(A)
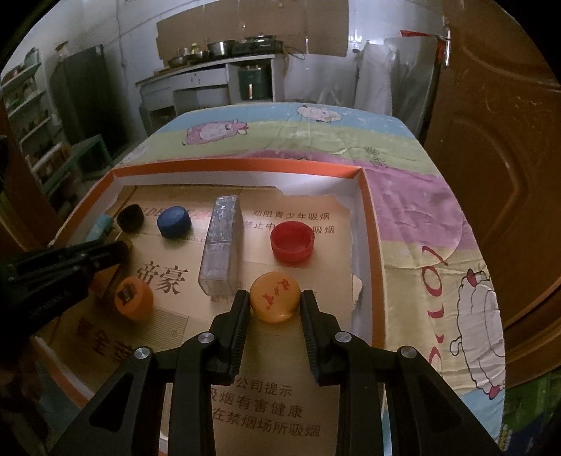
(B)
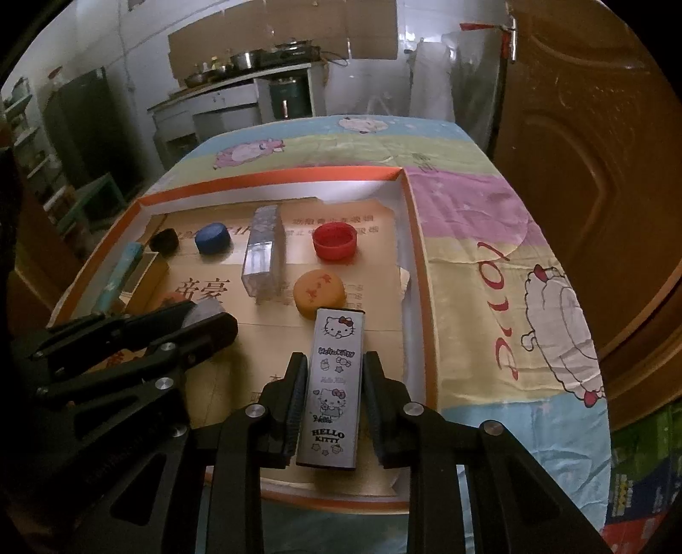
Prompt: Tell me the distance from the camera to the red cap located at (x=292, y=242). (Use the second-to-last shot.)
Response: ~5.8 inches

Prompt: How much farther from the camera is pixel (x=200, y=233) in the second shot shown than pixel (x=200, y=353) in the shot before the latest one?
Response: 5.1 inches

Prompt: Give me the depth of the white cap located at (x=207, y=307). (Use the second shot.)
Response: ~5.6 inches

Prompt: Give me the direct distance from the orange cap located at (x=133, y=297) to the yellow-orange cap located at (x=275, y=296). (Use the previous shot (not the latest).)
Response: ~3.9 inches

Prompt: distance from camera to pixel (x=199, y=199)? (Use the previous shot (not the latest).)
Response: ~8.0 inches

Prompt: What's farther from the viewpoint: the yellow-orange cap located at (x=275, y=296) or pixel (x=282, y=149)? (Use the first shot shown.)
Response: pixel (x=282, y=149)

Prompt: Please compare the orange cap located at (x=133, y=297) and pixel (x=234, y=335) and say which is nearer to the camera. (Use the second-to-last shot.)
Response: pixel (x=234, y=335)

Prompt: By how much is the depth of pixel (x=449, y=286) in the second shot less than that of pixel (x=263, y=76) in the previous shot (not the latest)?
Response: 41.9 inches

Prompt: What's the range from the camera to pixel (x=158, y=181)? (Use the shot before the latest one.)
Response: ~8.6 inches

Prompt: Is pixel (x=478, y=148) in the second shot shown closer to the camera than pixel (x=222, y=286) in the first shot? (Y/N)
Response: N

